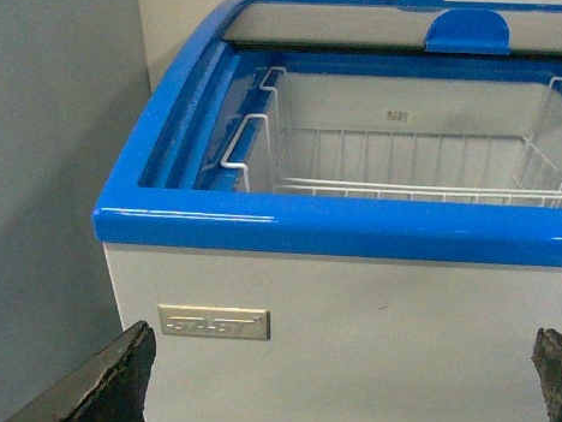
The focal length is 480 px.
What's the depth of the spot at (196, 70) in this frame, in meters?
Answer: 0.432 meters
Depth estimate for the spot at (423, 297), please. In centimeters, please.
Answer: 27.3 centimeters
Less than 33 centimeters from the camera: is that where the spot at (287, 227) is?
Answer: yes
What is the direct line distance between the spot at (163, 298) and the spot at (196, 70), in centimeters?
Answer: 22.5 centimeters
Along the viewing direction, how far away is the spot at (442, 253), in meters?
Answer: 0.254 meters
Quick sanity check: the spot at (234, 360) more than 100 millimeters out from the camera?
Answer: yes
